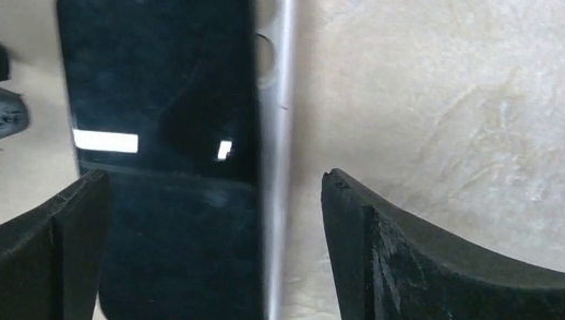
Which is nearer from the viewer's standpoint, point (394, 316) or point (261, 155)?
point (394, 316)

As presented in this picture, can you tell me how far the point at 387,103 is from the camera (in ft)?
0.543

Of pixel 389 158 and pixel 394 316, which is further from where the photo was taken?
pixel 389 158

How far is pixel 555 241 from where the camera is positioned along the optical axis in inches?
6.72

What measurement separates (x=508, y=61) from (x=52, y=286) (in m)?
0.143

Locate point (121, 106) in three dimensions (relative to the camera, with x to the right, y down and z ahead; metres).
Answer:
(-0.059, -0.019, 0.166)

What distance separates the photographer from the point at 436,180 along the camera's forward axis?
0.563 ft

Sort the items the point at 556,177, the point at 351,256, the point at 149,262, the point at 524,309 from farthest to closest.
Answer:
1. the point at 149,262
2. the point at 556,177
3. the point at 351,256
4. the point at 524,309

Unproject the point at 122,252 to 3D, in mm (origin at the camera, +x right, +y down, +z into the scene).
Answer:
(-65, 38, 189)

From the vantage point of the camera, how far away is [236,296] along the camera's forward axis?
0.622ft

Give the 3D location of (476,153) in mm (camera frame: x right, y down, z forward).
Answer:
(63, -2, 166)

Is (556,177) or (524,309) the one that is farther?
(556,177)

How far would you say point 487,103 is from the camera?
0.159 m

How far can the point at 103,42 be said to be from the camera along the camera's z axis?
15.8cm

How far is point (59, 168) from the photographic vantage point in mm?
204

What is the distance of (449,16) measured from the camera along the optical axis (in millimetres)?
152

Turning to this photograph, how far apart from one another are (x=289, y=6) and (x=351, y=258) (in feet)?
0.286

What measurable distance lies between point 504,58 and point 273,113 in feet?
0.250

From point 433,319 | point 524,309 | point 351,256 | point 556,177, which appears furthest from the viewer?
point 556,177

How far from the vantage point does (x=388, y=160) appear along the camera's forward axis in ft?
0.565

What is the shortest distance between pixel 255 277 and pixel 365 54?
92 millimetres

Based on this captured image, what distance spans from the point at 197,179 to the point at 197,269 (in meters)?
0.039

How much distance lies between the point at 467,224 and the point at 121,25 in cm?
13.8
